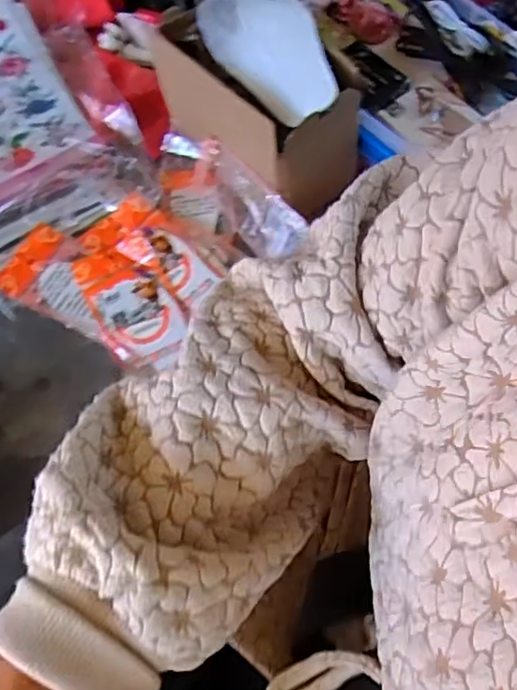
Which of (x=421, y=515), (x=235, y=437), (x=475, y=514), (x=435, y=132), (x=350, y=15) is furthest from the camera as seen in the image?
(x=350, y=15)

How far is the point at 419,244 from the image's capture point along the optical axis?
236mm

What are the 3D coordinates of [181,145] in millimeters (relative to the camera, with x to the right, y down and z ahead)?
(-82, -227, 720)

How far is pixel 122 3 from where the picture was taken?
86.1cm

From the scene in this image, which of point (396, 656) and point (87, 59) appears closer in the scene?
point (396, 656)

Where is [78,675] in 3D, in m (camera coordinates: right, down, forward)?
(-0.060, 0.113, 0.229)

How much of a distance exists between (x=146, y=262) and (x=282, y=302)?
18.64 inches

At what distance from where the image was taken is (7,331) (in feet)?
2.409

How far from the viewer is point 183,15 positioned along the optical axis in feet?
2.121

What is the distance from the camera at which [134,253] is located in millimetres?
728

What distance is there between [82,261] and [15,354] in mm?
123

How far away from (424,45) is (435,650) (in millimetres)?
699

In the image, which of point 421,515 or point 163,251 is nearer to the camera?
point 421,515

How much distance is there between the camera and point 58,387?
69.5cm

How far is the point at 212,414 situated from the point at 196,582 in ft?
0.213

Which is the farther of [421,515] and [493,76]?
[493,76]

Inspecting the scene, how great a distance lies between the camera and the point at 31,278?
28.87 inches

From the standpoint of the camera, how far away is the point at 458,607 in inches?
8.09

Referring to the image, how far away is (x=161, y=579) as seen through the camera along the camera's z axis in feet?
0.761

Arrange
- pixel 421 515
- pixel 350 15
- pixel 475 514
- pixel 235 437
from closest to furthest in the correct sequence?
pixel 475 514
pixel 421 515
pixel 235 437
pixel 350 15

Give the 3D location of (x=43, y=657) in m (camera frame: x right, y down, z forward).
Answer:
(-0.071, 0.106, 0.227)

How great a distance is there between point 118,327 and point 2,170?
0.805 ft

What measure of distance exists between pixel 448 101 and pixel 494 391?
0.593m
